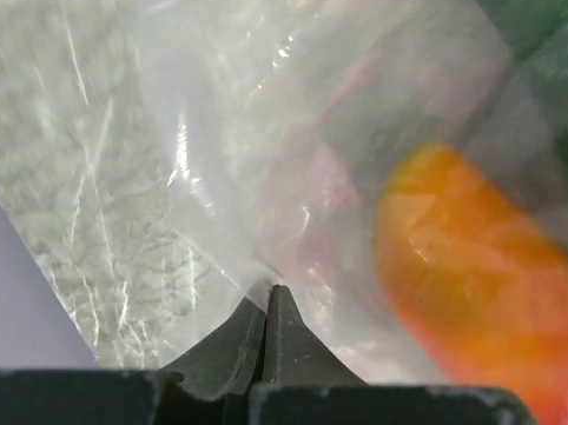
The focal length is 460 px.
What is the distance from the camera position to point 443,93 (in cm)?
16.2

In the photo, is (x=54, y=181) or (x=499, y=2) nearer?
(x=499, y=2)

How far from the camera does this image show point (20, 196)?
255mm

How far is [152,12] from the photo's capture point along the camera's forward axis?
0.606ft

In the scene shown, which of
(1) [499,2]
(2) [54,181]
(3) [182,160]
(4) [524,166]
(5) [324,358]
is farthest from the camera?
(2) [54,181]

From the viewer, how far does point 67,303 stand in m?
0.28

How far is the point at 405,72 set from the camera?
0.537 feet

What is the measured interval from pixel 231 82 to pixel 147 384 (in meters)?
0.17

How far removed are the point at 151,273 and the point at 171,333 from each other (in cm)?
4.2

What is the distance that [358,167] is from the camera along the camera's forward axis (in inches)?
7.29

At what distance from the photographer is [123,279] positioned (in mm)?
258

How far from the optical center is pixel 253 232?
0.708ft

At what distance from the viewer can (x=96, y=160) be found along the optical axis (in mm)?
227

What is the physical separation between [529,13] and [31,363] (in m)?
0.33

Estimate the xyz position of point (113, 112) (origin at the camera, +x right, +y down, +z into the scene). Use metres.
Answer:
(-0.077, -0.045, 0.211)

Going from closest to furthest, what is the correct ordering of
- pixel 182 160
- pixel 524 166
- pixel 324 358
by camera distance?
pixel 324 358 → pixel 524 166 → pixel 182 160

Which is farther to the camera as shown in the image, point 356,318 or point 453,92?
point 356,318

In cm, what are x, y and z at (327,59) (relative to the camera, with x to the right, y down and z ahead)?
(1.6, -5.5, 17.1)

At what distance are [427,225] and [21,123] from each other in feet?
0.65

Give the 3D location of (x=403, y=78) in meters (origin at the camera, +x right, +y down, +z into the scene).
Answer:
(0.042, -0.047, 0.164)

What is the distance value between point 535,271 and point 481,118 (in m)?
0.06

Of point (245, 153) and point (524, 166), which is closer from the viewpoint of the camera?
point (524, 166)

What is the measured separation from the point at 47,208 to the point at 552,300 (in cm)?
24.4
